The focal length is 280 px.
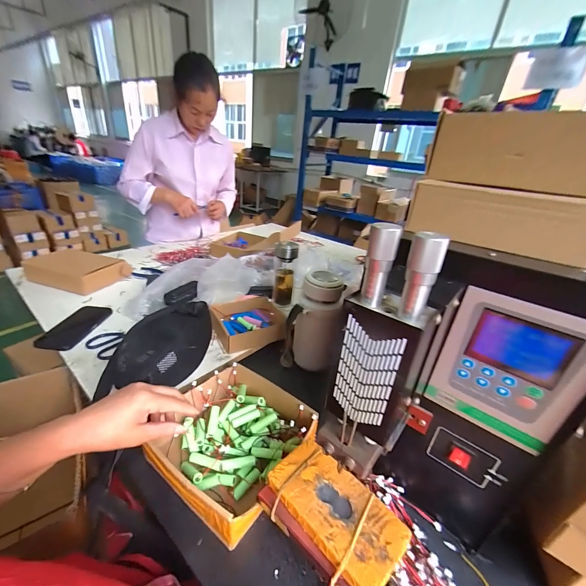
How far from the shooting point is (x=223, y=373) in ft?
1.78

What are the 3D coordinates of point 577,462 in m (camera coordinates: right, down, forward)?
(0.314, 0.189, 0.321)

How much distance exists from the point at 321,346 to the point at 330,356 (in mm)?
30

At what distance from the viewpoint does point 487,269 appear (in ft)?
0.87

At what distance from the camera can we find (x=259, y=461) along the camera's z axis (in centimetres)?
44.4

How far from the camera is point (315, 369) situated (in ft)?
2.16

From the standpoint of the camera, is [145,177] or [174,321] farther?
[145,177]

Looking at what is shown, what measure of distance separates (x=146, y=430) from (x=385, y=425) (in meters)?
0.27

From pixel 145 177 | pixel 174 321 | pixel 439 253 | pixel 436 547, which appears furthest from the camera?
pixel 145 177

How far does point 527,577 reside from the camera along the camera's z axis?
1.168 feet

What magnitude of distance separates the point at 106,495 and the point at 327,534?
33.2 centimetres

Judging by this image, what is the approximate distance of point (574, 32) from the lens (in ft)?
5.46

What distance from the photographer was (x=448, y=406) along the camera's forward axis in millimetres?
334

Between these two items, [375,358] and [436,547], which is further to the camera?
[436,547]

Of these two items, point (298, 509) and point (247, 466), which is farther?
point (247, 466)

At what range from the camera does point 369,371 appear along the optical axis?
244mm

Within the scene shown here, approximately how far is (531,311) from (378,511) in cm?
26.2

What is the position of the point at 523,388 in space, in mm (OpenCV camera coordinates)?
(222, 93, 280)

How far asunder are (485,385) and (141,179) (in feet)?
4.54

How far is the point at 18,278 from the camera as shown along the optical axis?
33.13 inches

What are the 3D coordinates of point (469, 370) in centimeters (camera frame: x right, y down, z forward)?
(18.7, 8.3, 30.7)

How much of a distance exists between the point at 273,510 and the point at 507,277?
1.138 ft

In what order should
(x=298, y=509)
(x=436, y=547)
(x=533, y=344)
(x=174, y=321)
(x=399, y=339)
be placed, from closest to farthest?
1. (x=399, y=339)
2. (x=533, y=344)
3. (x=298, y=509)
4. (x=436, y=547)
5. (x=174, y=321)
